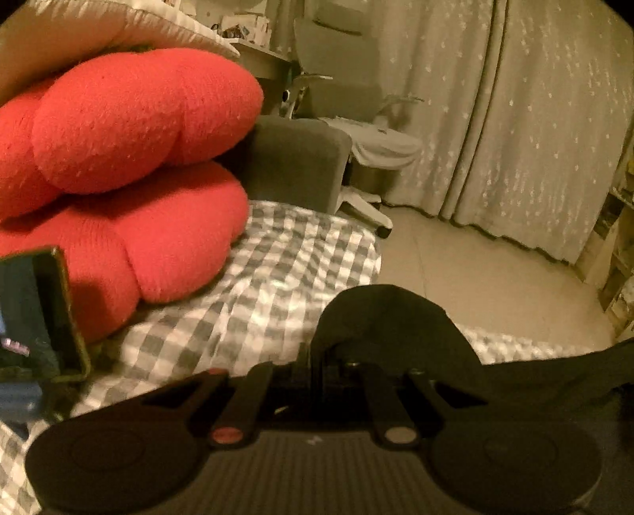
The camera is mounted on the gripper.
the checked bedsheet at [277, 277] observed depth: 13 inches
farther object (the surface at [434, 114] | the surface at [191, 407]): The surface at [434, 114]
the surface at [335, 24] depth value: 42 inches
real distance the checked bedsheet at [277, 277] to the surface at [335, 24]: 58 inches
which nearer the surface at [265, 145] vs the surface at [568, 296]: The surface at [265, 145]
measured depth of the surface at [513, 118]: 48 inches
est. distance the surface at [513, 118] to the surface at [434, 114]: 19 inches
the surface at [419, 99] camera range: 49 inches
